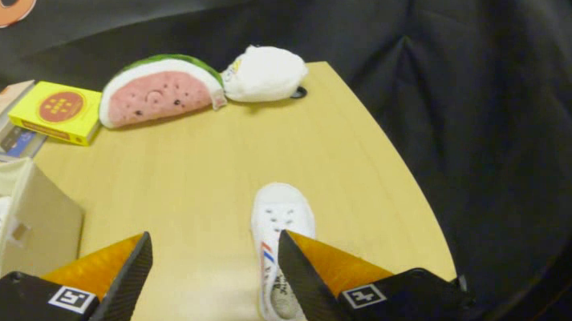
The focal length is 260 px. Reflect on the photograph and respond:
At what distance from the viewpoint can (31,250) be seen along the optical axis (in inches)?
7.57

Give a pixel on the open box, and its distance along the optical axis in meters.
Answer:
(44, 214), 0.243 meters

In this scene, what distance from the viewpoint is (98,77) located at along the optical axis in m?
0.644

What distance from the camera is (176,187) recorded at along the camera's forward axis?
41.6 centimetres

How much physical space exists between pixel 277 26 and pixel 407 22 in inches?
19.42

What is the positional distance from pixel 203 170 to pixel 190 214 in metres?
0.103

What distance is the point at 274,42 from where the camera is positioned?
75.4 centimetres

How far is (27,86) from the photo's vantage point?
1.463 ft

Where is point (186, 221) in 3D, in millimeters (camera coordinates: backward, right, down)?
(-370, -147, 113)

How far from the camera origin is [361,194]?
42.1cm

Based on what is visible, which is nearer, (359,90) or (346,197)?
(346,197)

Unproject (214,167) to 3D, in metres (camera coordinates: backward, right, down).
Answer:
(-0.456, -0.127, 0.016)

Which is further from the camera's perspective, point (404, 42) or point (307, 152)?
point (404, 42)

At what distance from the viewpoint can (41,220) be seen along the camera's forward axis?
0.759 feet

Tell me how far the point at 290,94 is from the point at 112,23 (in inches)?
23.48

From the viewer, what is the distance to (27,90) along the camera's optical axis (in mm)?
444

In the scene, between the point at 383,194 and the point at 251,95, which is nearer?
the point at 383,194

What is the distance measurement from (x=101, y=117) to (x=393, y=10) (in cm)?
103.7

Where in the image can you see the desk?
[196,166]
